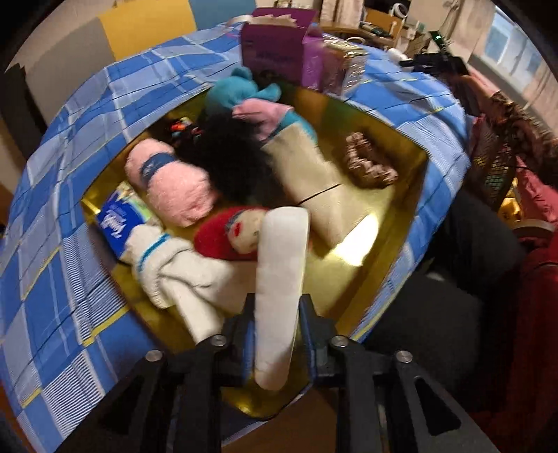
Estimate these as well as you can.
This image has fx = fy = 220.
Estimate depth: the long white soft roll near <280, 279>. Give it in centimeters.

9.3cm

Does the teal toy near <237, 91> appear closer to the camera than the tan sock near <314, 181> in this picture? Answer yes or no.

No

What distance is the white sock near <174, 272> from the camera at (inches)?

5.5in

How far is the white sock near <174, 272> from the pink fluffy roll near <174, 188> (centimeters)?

7.4cm

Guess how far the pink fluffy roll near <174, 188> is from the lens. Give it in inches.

6.5in

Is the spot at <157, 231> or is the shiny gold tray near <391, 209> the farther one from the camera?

The shiny gold tray near <391, 209>

